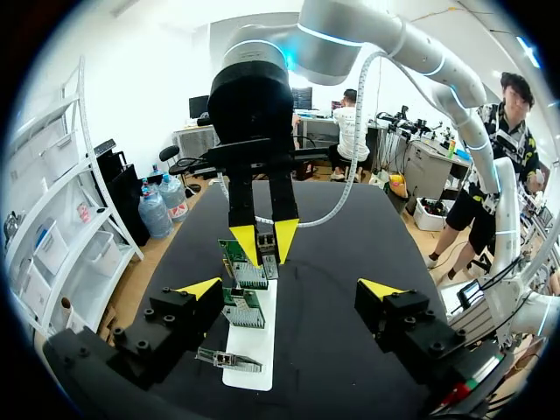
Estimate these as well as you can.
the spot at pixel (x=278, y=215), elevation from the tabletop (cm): 24
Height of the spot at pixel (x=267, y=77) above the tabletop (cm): 34
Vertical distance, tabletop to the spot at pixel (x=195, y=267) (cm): 0
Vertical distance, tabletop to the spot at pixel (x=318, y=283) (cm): 0
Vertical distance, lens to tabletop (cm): 33
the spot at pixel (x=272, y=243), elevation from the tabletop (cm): 22
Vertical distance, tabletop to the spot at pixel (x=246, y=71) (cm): 35
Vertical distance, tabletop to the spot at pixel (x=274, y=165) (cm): 26
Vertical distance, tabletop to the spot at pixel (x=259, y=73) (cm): 35
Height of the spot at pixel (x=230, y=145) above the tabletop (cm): 28
